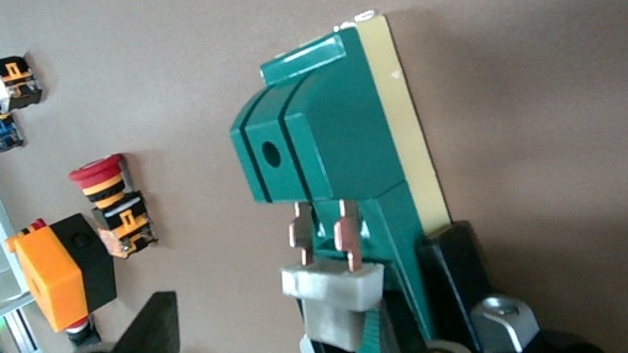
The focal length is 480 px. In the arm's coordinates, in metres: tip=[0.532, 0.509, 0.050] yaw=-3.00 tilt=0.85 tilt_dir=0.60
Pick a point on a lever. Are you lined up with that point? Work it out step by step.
Lever: pixel (330, 299)
Going straight down, the gripper lands at: (377, 245)
Error right in the image ≈ 0.019 m (measured in the arm's xy plane; from this camera angle, the point appears left of the landing spot)
Error up in the image ≈ 0.018 m (measured in the arm's xy plane; from this camera angle, the point appears below the landing spot)
Image right, in the arm's axes = (cos(yaw), sin(yaw)) = (cos(-3.00), sin(-3.00)) = (-0.990, -0.141)
Image up, in the arm's axes = (-sin(yaw), cos(yaw)) = (0.141, -0.990)
Move = error right · image right + error up · image up = 0.019 · (-0.990, -0.141) + 0.018 · (0.141, -0.990) = (-0.016, -0.020) m
Goal = tip + move = (0.532, 0.509) + (-0.016, -0.020) = (0.516, 0.489) m
Distance to move = √((-0.016)² + (-0.020)²) = 0.026 m
Lined up (within 0.02 m)? 0.026 ≥ 0.02, so no
